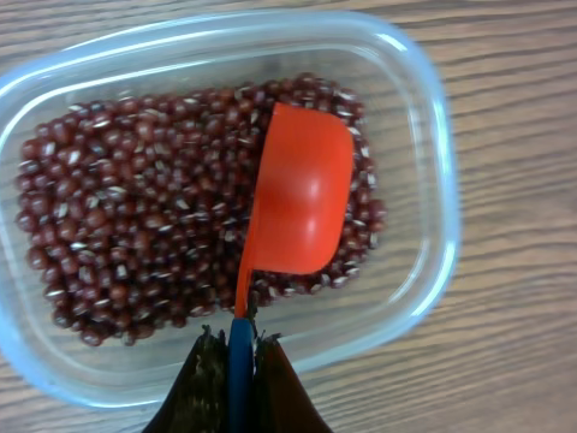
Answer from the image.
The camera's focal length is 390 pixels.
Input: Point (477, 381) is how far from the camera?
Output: 24.9cm or so.
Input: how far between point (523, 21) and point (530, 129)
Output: About 5.8cm.
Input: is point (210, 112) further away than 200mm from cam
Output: Nope
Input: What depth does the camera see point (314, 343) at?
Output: Around 21.8cm.
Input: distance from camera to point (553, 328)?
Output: Point (553, 328) sits about 25.7cm away.
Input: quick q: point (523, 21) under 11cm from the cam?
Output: Nope
